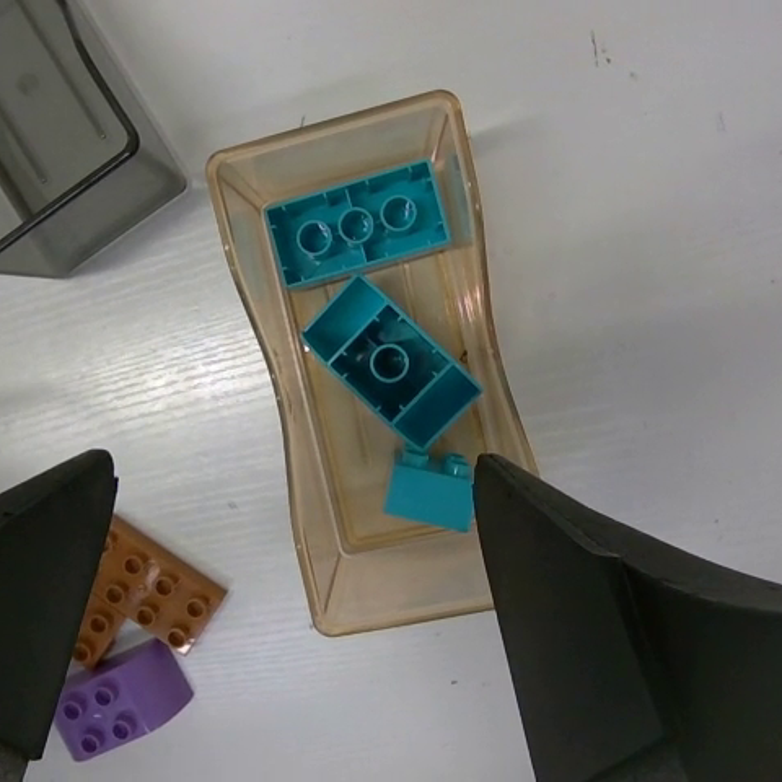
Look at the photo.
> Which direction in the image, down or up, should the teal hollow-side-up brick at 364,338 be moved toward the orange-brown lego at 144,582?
down
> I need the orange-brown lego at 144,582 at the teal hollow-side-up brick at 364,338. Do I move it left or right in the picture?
right
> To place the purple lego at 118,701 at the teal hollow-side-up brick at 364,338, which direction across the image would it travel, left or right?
right
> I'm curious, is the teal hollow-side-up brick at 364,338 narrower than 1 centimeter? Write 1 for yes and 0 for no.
0
